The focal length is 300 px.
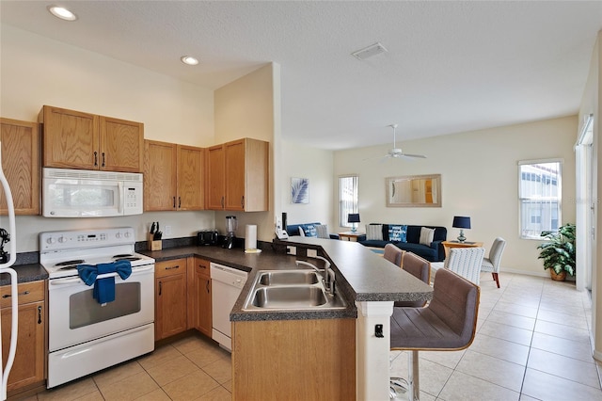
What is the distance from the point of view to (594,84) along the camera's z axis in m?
2.92

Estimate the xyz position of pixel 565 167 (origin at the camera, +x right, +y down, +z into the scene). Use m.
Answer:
(4.65, -0.59, 5.30)

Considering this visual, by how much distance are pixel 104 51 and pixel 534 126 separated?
682 centimetres

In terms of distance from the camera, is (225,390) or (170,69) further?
(170,69)

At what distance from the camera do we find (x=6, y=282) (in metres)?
2.05

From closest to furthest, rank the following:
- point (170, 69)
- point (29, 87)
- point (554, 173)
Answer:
point (29, 87) → point (170, 69) → point (554, 173)

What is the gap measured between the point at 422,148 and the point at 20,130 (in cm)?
693

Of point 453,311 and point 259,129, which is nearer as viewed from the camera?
point 453,311

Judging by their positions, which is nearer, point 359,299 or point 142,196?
point 359,299

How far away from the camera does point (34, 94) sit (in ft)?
8.68

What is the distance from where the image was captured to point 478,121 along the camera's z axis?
5613mm

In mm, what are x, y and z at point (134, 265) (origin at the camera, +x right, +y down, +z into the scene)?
(-1456, 570, 2633)

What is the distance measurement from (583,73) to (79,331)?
18.8ft

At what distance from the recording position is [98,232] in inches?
113

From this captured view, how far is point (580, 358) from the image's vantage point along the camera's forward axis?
8.91ft

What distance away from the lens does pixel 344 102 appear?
4.48 m

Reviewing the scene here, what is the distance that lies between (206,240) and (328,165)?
5.67 metres

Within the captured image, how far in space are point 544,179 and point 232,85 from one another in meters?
5.71

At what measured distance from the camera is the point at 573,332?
3.21 m

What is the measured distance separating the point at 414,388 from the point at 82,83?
381cm

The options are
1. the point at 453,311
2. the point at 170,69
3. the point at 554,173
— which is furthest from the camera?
the point at 554,173

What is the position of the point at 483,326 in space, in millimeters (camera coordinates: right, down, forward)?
(2080, 1428, 3432)

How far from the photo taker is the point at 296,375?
155cm
